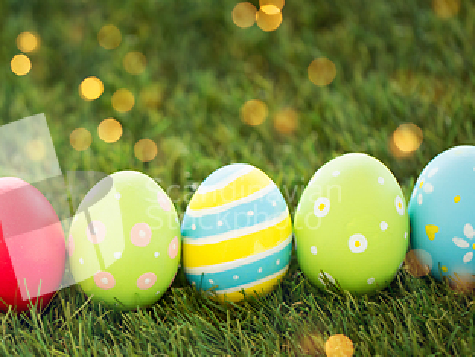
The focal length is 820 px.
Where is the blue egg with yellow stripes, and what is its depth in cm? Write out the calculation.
Pixel: (236, 234)
Endpoints: (232, 301), (242, 164)
Span in the image = √((242 − 232)² + (301 − 164)²) = 137 px
Physical span ≈ 5.6 cm
Distance = focal length × physical span ÷ span in the image = 820 × 5.6 ÷ 137 = 33.5 cm
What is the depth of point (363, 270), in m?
0.33
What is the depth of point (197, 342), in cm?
32.0
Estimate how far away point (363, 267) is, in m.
0.33
